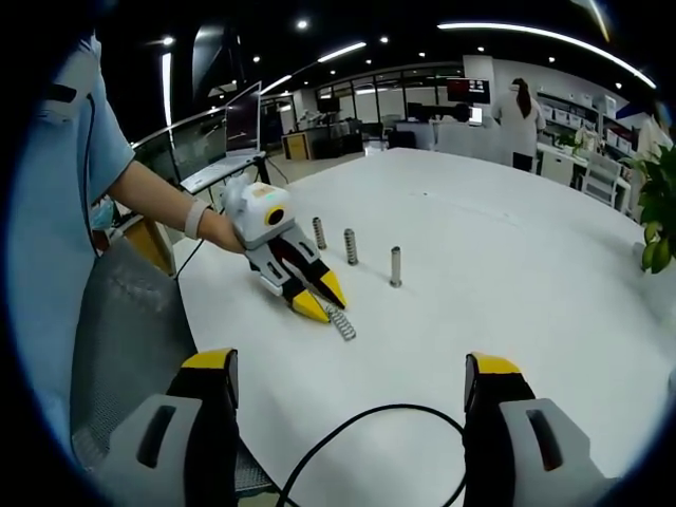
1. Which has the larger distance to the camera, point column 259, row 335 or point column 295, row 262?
point column 295, row 262
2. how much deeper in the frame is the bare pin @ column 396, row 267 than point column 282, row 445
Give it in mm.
132 mm
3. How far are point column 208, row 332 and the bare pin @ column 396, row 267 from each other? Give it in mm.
277 mm
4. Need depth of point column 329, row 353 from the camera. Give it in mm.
228 mm
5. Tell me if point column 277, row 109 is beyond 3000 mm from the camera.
yes
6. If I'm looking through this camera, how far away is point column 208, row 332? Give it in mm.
264 mm
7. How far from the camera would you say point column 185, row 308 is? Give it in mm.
307 mm
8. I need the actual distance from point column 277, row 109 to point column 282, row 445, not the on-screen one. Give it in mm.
6449 mm
